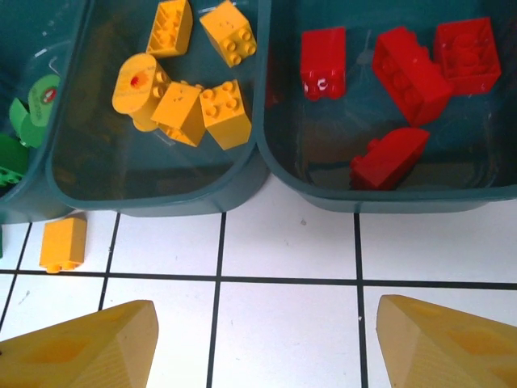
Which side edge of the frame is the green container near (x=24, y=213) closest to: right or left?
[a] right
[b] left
b
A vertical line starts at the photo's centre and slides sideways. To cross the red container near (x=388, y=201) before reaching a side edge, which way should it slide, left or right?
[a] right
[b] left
a
